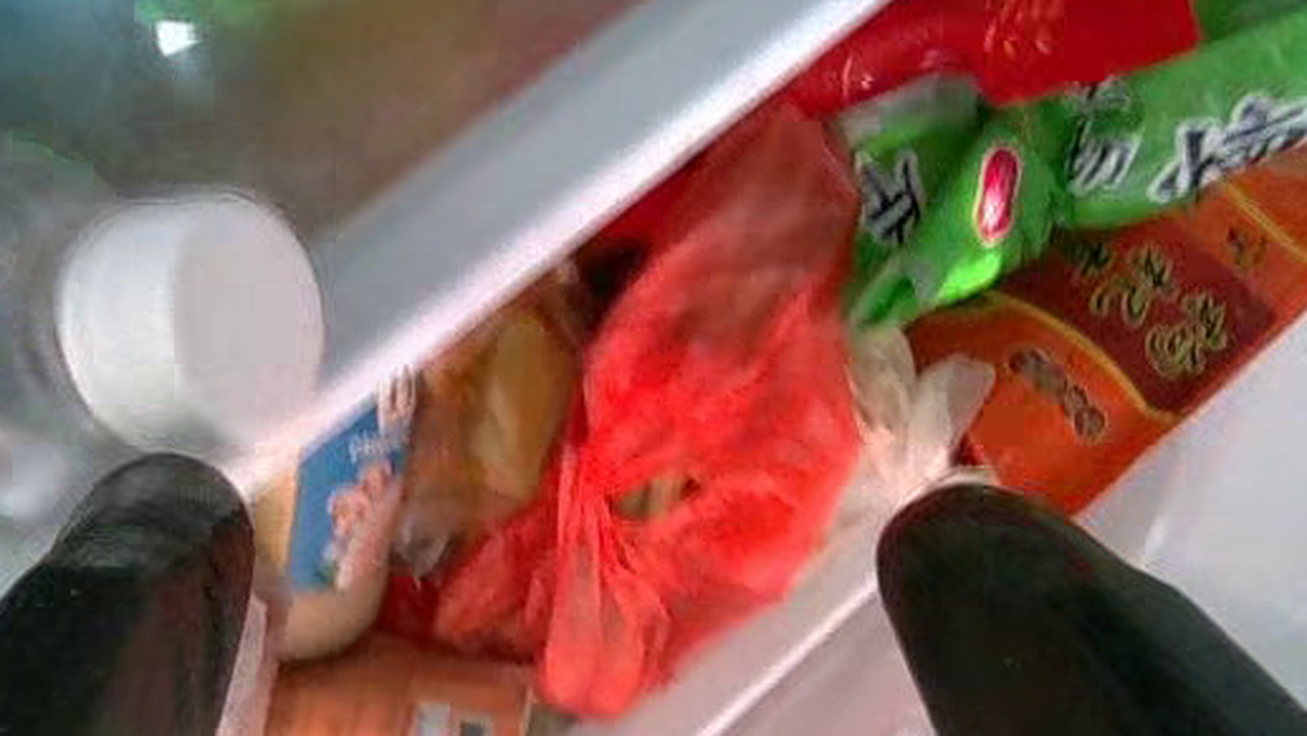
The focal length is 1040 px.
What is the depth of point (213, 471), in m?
0.100
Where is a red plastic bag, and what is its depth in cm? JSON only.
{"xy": [714, 408], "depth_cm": 27.7}
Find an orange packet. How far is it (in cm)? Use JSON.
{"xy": [393, 732], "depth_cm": 30.1}
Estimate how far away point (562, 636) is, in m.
0.313
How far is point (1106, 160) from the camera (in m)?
0.290
